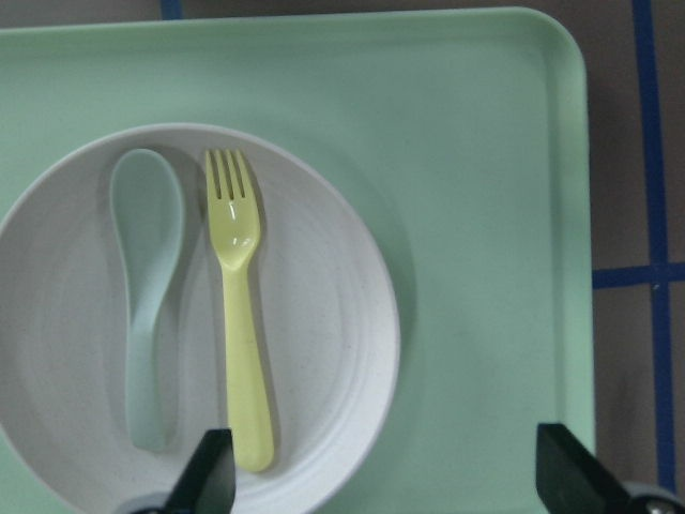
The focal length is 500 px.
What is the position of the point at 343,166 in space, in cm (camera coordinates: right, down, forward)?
(0.0, -4.7, 25.2)

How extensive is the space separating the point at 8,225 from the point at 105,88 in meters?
0.081

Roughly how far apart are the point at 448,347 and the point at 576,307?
0.226ft

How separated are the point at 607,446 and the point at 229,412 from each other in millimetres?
201

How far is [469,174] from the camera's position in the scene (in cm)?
25.3

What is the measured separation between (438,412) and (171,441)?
0.461ft

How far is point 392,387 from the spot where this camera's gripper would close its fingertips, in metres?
0.073

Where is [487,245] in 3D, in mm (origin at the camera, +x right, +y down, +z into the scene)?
(74, -7, 255)

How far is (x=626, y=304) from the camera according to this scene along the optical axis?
25.9cm

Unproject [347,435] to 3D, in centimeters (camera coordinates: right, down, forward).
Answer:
(0.2, 8.8, 24.7)

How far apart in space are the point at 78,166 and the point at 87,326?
8.0cm

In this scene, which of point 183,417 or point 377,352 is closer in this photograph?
point 377,352

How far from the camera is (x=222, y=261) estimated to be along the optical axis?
0.793 feet

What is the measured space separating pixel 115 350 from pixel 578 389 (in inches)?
9.41

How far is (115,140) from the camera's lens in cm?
22.2

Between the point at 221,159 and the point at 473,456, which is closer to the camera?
the point at 221,159

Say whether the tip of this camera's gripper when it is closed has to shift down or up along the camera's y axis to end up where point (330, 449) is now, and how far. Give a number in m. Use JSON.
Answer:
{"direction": "down", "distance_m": 0.038}

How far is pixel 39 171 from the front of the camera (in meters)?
0.251

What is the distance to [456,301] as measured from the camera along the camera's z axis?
257 millimetres

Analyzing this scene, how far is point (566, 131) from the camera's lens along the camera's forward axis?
9.83 inches

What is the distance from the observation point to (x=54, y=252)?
0.241 m

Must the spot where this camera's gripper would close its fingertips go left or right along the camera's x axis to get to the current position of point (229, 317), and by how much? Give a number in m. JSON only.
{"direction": "left", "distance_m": 0.068}

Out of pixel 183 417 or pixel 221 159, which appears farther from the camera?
pixel 183 417

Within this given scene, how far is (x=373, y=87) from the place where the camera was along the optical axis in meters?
0.249

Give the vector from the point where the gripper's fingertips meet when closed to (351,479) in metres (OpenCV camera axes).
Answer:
(-0.008, 0.060, 0.104)
